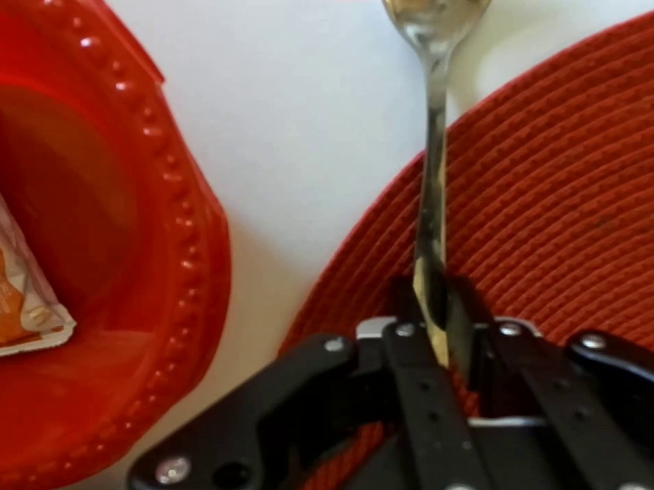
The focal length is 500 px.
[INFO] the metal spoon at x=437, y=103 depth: 15 centimeters.
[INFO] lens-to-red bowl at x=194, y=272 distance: 12 centimeters.
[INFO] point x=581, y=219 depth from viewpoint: 16 centimeters.
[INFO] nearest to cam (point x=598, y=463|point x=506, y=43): Point x=598, y=463.
